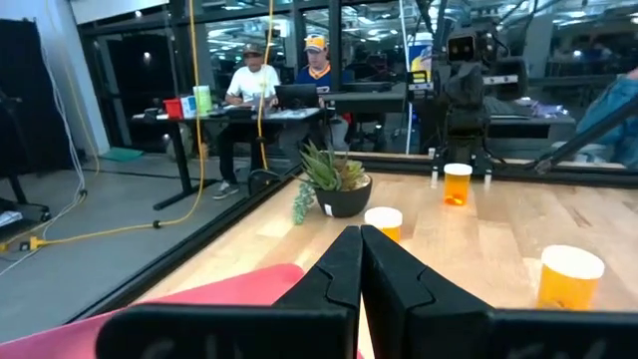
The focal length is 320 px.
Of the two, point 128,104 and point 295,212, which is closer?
point 295,212

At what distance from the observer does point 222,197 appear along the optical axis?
109.58 inches

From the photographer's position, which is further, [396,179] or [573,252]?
[396,179]

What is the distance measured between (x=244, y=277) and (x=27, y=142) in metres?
3.737

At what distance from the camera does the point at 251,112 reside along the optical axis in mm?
2110

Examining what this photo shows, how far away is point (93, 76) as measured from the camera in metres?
3.907

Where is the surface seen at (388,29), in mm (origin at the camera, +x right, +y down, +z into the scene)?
(651, -1509, 3160)

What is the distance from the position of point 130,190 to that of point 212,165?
86.5 cm

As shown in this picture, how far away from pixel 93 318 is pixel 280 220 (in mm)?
321

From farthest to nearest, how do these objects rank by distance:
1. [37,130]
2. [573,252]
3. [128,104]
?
[128,104] > [37,130] > [573,252]

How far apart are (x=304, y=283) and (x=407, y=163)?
0.747 metres

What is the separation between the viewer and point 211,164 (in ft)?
11.978

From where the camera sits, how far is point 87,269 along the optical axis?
72.54 inches

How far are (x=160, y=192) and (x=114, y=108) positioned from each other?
1.976 meters

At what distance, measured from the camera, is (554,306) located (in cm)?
30.3

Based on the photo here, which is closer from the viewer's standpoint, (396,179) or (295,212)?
(295,212)

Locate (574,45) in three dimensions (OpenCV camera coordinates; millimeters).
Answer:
(2409, -1312, 3047)

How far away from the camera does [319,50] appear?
98.95 inches

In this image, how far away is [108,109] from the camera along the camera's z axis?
13.525 ft

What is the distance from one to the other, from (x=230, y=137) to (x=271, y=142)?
69.6 cm

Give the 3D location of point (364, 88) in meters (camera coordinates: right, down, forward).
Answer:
(0.154, -0.344, 1.173)

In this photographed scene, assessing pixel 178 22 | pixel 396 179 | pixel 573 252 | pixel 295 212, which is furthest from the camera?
pixel 178 22

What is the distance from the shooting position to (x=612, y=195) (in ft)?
1.883
